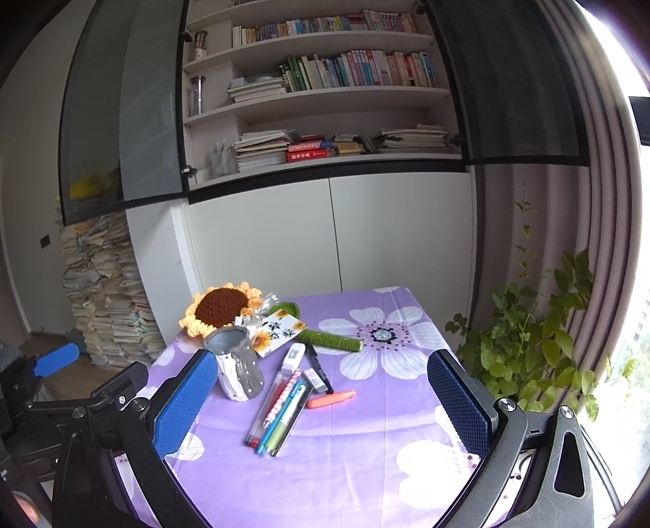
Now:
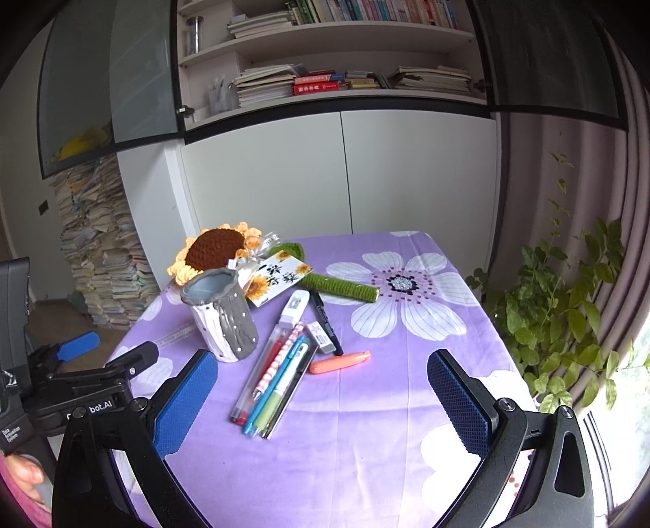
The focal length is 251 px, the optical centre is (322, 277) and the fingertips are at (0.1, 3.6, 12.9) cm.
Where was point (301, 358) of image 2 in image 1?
[300, 396]
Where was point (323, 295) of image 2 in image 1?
[317, 346]
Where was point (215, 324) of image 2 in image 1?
[232, 370]
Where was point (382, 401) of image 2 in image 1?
[365, 426]
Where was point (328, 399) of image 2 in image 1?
[323, 426]
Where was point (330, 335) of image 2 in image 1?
[323, 378]
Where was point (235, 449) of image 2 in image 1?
[250, 466]
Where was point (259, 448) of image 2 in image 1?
[269, 464]
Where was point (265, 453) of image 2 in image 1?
[274, 467]
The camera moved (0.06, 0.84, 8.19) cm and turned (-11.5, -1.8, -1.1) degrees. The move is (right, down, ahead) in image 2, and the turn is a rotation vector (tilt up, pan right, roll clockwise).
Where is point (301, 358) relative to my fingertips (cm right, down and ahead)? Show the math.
Match in image 1: (300, 396)
Lens distortion: too large to triangulate
Estimated depth ≈ 27.3 cm
Right of the camera ≈ -2.4 cm
Down from the camera ≈ 9.1 cm
Offset = (right, down, depth) − fingertips = (-2.4, 9.1, 27.3) − (0.1, 3.6, 12.9) = (-2.5, 5.5, 14.4) cm
Would closing now pinch that exact spot? no
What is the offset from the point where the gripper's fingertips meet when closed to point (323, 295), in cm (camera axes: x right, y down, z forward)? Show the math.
Match in image 1: (317, 346)
Lens distortion: small
With the camera's turn undone = (317, 346) rotated by (11.5, 1.8, 1.1) degrees = (324, 294)
Parallax in x = 324 − 323 = 1 px, too small to triangulate
Estimated depth ≈ 38.8 cm
Right of the camera = (x − centre x) × depth / focal length = (323 − 322) × 38.8 / 251 = 0.2 cm
Down from the camera = (y − centre y) × depth / focal length = (295 − 277) × 38.8 / 251 = 2.8 cm
Offset = (right, down, depth) − fingertips = (0.2, 2.8, 38.8) − (0.1, 3.6, 12.9) = (0.1, -0.8, 25.9) cm
Would closing now pinch that exact spot? no
